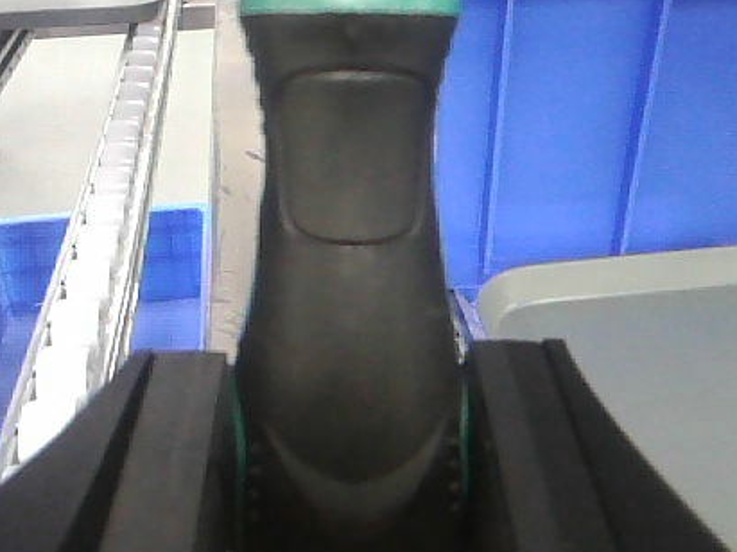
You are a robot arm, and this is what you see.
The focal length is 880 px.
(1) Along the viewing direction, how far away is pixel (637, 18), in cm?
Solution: 36.0 centimeters, roughly.
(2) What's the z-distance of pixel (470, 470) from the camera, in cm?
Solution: Maybe 10.5 centimeters.
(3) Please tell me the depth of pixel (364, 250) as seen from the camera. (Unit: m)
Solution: Approximately 0.094 meters.
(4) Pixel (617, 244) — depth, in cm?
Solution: It's about 42.8 centimeters away.
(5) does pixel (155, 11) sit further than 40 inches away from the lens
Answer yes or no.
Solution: no
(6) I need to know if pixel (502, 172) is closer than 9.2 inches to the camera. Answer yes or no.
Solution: no
